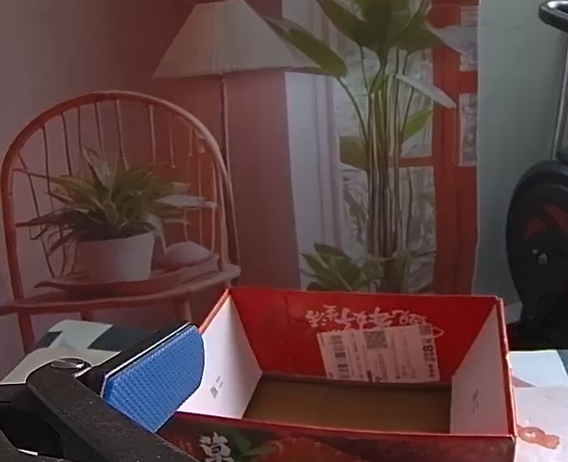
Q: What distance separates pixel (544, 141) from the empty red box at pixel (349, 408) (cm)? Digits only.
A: 121.8
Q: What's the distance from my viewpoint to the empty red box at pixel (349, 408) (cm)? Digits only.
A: 67.8
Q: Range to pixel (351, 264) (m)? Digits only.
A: 1.209
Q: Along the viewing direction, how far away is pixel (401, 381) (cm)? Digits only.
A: 69.3
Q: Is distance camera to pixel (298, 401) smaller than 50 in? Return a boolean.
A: True
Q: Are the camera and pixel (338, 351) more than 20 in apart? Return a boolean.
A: True
